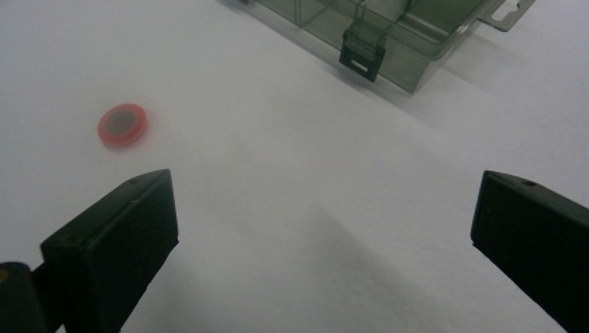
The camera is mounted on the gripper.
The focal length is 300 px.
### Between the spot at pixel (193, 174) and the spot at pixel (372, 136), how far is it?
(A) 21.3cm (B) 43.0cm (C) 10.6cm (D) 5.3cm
C

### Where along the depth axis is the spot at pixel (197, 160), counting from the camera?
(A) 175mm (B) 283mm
A

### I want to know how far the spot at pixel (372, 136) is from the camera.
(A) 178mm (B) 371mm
A

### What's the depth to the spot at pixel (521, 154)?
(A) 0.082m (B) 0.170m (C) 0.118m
B

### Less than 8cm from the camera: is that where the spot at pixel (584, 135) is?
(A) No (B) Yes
A

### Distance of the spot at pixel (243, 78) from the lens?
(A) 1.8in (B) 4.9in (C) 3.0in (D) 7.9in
D

